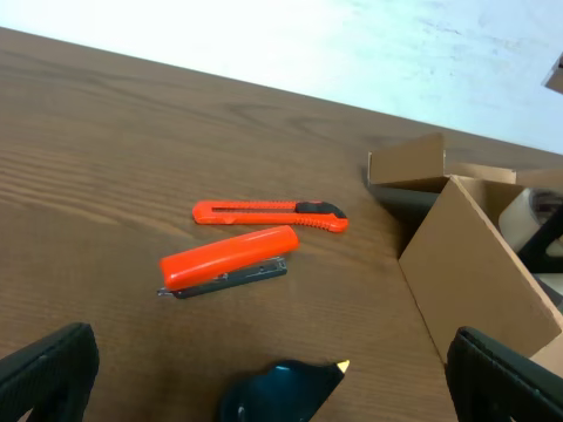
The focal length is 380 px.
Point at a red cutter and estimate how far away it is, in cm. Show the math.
Pixel: (318, 215)
Edges: (194, 208), (346, 218)
Size in the image = √((346 − 194)² + (218 − 208)²) = 152 px
Real size ≈ 14.4 cm
Depth = focal length × real size / size in the image = 380 × 14.4 / 152 = 36.0 cm
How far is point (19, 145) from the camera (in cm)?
36.1
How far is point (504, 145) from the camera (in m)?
0.622
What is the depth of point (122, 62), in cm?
54.5
